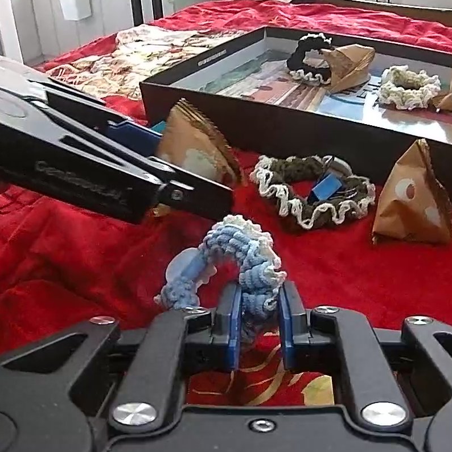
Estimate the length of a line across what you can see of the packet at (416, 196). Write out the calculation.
Real size ≈ 5.7 cm
Edge pixels: (414, 241), (419, 139)
Apparent size = sqrt((419 - 414)^2 + (241 - 139)^2) = 102 px
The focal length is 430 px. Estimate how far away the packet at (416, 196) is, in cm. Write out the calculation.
Distance = focal length * real size / apparent size = 430 * 5.7 / 102 = 24.0 cm
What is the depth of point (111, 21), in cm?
260.7
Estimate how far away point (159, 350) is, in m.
0.074
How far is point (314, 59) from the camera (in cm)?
43.4
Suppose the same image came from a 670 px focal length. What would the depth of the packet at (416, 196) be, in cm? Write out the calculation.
Distance = focal length * real size / apparent size = 670 * 5.7 / 102 = 37.4 cm
